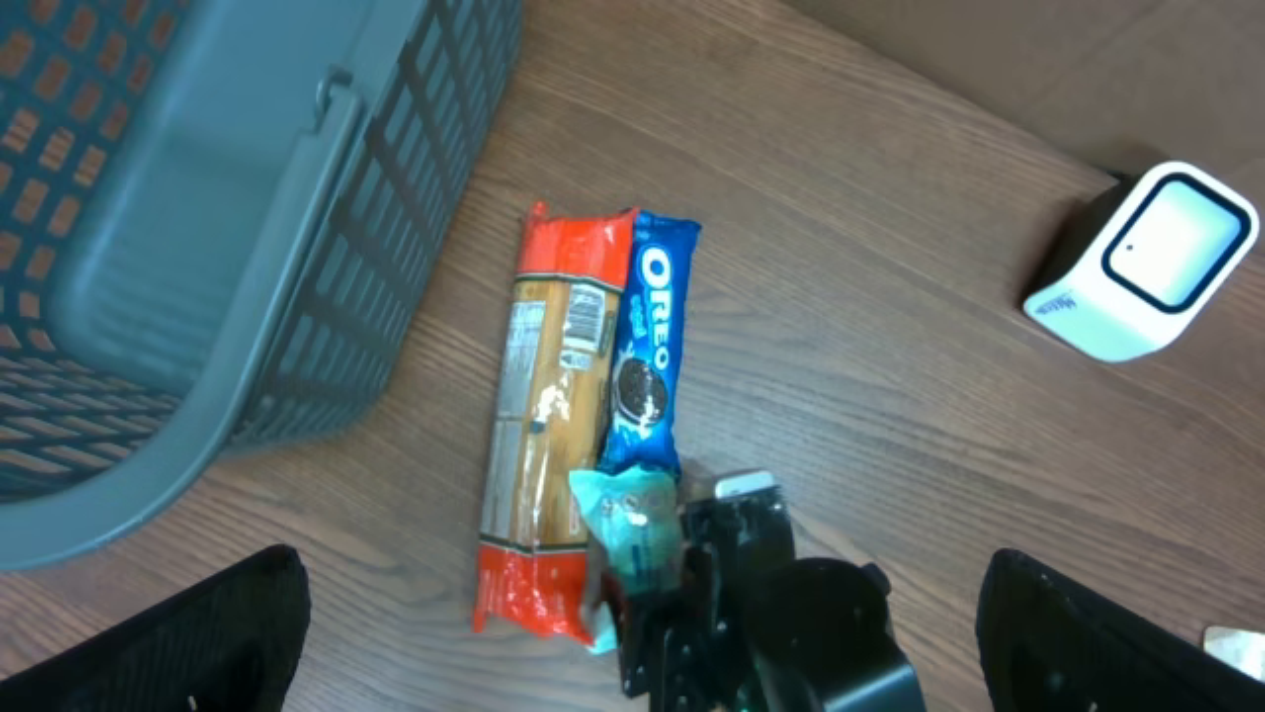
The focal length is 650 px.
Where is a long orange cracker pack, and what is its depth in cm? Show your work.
Pixel: (574, 260)
Endpoints: (530, 630), (574, 221)
Size in the image = √((574 − 530)² + (630 − 221)²) = 411 px
Actual size ≈ 27.2 cm
Depth = focal length × actual size / size in the image = 650 × 27.2 / 411 = 43.0 cm
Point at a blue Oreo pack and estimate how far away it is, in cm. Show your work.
Pixel: (639, 444)
Endpoints: (639, 464), (661, 216)
Size in the image = √((661 − 639)² + (464 − 216)²) = 249 px
Actual size ≈ 18.0 cm
Depth = focal length × actual size / size in the image = 650 × 18.0 / 249 = 47.0 cm
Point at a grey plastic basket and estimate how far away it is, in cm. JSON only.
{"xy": [244, 135], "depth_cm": 47.3}
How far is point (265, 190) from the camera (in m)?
0.47
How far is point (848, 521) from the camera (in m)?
0.48
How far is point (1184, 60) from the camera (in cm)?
42.9
